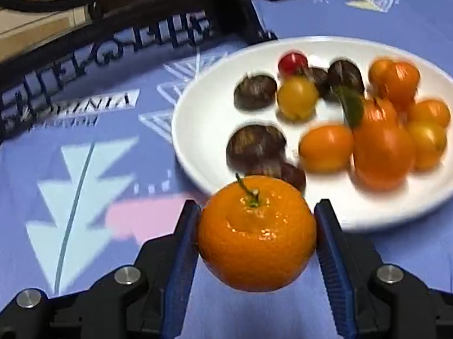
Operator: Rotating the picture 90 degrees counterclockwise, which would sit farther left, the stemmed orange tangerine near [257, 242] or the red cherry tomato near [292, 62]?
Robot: the red cherry tomato
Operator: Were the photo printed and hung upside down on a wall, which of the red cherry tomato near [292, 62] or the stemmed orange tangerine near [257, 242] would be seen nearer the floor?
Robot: the red cherry tomato
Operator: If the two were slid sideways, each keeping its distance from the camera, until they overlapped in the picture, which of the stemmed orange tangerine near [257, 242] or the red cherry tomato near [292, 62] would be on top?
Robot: the stemmed orange tangerine
